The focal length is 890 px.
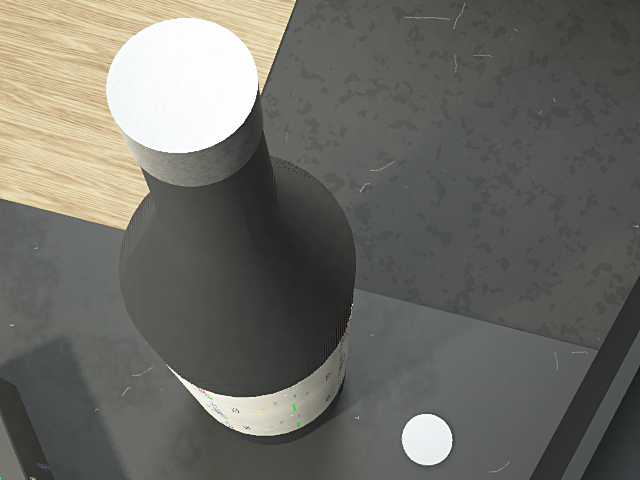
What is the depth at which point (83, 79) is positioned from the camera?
141.7 centimetres

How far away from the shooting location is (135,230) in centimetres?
26.5

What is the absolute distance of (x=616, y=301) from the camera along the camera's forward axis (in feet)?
1.555

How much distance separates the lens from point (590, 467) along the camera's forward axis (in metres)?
0.441

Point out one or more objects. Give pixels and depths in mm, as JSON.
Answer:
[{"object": "bottle", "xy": [229, 238], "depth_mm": 220}]

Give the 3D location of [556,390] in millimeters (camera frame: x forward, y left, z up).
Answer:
(457, -121, -77)

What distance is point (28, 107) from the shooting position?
1402mm

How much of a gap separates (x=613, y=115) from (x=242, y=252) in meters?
0.343

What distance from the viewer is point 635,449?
0.444 meters

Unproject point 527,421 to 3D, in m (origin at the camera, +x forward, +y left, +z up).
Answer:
(0.452, -0.105, -0.092)

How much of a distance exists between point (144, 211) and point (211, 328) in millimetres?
39

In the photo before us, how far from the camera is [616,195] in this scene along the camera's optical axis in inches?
19.43

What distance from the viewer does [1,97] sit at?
1.408 m

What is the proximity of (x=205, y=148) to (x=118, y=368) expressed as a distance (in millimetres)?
313

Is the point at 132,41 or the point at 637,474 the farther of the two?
the point at 637,474

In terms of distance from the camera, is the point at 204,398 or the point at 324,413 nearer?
the point at 204,398

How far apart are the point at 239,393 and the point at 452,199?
230 millimetres

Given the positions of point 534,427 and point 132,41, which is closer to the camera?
point 132,41
